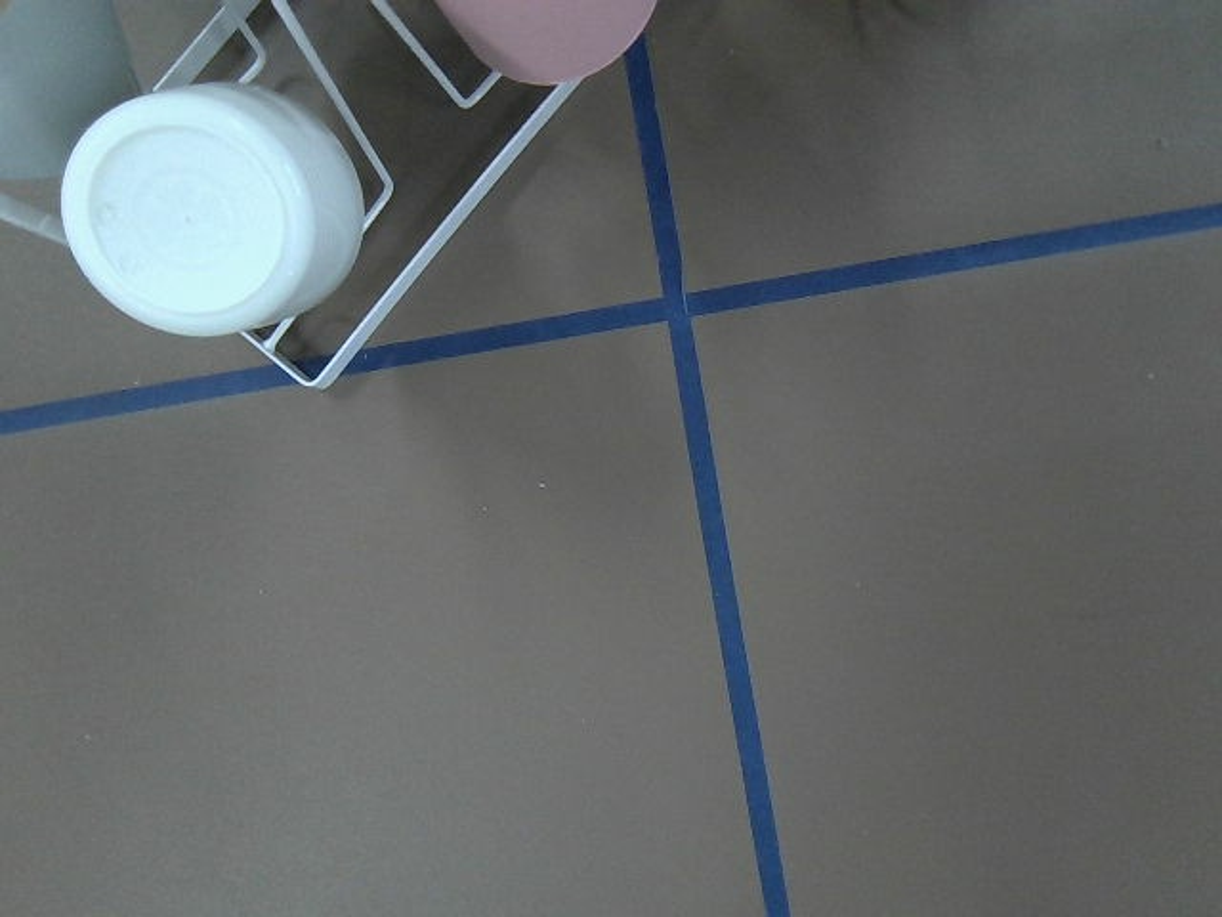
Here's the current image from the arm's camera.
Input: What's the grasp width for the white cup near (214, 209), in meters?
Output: 0.080
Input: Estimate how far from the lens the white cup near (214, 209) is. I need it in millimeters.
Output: 216
